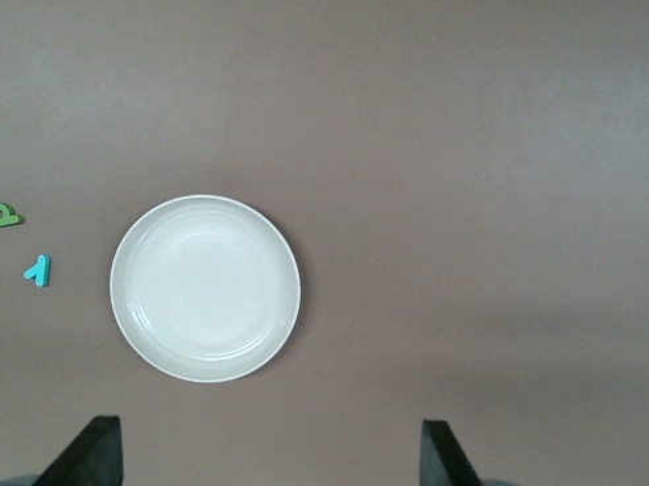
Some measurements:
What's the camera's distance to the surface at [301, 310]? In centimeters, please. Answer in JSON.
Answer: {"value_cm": 55}
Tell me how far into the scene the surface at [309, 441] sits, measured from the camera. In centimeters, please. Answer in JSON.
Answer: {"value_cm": 57}
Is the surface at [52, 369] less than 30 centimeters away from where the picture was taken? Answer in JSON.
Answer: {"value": false}
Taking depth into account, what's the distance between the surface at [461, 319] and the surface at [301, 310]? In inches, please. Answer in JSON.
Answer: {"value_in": 7}
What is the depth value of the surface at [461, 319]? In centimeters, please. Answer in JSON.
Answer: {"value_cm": 55}
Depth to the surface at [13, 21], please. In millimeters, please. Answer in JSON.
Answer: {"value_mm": 519}
